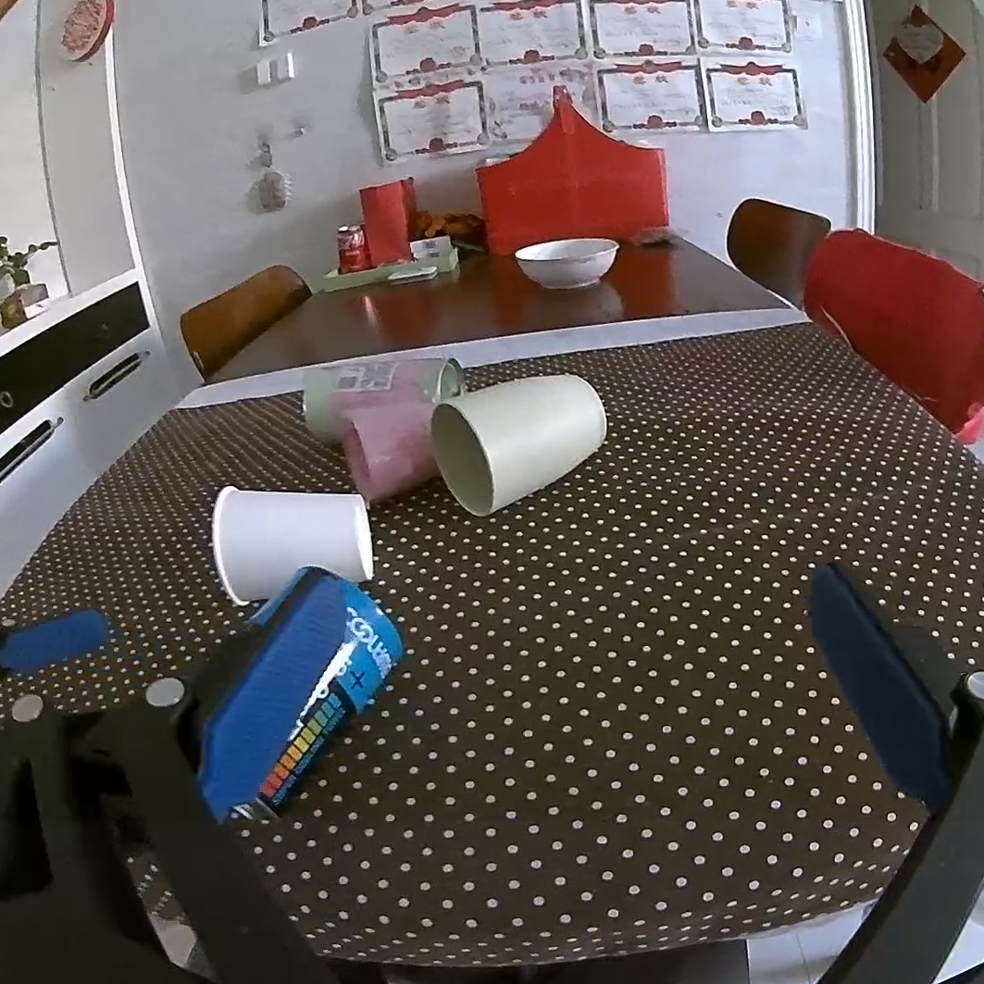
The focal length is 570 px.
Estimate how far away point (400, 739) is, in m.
0.219
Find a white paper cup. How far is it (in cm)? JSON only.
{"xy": [267, 537], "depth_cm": 28.0}
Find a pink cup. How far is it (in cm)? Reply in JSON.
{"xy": [386, 441], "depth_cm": 37.8}
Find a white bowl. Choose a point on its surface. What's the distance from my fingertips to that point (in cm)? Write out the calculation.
Where the fingertips would meet: pixel (582, 564), depth ≈ 12.9 cm
White bowl: pixel (571, 261), depth ≈ 85.6 cm
Ahead = object depth - fingertip depth = 85.6 - 12.9 = 72.7 cm
Right of the fingertips ≈ -1.1 cm
Down from the fingertips ≈ -25.9 cm
Straight-line distance = sqrt(ahead^2 + right^2 + down^2) = sqrt(72.7^2 + (-1.1)^2 + (-25.9)^2) = 77.2 cm
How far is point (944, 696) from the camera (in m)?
0.063
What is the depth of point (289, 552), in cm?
28.4
